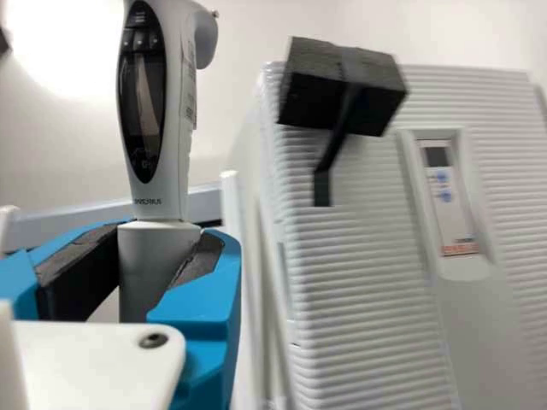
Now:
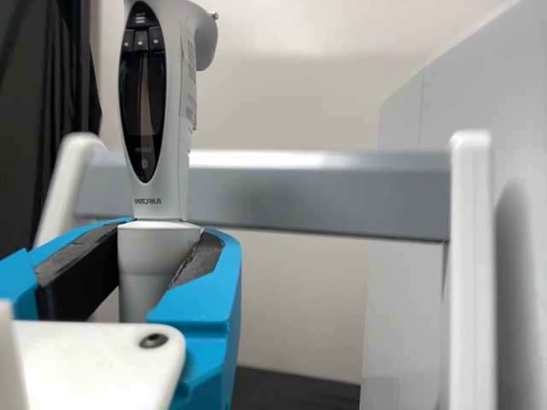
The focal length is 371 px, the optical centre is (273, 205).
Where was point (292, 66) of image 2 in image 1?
hidden
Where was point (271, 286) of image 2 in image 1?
hidden
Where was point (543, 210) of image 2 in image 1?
[263, 195]
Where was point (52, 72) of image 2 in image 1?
out of view
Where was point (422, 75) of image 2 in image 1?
[235, 152]
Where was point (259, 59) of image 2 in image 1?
hidden
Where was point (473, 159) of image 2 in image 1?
[232, 178]
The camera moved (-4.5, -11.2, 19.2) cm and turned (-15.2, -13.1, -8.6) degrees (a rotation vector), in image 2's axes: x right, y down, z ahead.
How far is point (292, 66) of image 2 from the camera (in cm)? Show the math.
Match in image 1: hidden, so can't triangulate
Depth by eye: about 78.2 cm
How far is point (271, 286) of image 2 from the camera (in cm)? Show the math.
Match in image 1: hidden, so can't triangulate
Depth by eye: about 77.0 cm
